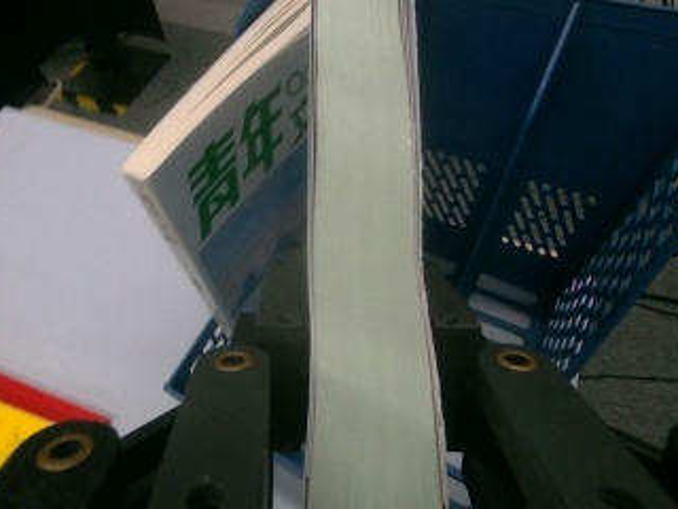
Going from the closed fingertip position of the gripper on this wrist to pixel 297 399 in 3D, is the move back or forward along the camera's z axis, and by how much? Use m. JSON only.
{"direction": "back", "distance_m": 0.035}

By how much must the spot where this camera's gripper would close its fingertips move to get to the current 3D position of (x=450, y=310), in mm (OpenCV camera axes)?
(19, 3, -30)

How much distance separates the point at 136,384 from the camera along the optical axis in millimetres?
423

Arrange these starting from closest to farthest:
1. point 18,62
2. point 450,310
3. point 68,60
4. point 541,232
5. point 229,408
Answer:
1. point 229,408
2. point 450,310
3. point 541,232
4. point 18,62
5. point 68,60

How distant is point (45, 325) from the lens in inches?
17.91

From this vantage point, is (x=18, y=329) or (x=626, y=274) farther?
(x=18, y=329)

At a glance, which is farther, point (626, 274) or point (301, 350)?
point (626, 274)

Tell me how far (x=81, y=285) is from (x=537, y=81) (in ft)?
1.523

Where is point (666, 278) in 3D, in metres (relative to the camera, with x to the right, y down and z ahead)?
(0.809, 0.061, 1.201)

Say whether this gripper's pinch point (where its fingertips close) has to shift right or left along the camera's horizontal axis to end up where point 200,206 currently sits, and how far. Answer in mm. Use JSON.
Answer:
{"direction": "left", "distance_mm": 78}

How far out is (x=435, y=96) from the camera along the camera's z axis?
0.334 metres

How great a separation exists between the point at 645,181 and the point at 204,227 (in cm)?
28.5

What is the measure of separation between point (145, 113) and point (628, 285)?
62.99 inches

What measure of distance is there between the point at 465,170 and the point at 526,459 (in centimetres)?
34.6

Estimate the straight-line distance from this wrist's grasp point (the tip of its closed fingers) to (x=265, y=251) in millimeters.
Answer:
241

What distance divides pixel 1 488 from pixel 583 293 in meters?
0.372

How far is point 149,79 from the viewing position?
1618 mm

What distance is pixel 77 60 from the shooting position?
5.489ft

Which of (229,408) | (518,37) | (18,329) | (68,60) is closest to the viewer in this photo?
(229,408)

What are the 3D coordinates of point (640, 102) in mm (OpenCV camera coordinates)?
(174, -88, 279)

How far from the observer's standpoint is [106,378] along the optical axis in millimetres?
426

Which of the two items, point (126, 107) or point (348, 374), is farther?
point (126, 107)

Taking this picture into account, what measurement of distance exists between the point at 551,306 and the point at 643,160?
0.169 m

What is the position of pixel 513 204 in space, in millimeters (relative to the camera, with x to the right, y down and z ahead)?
(142, -41, 388)

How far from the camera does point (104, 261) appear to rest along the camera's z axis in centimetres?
49.3

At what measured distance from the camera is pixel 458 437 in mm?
78

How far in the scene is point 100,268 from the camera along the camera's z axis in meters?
0.489
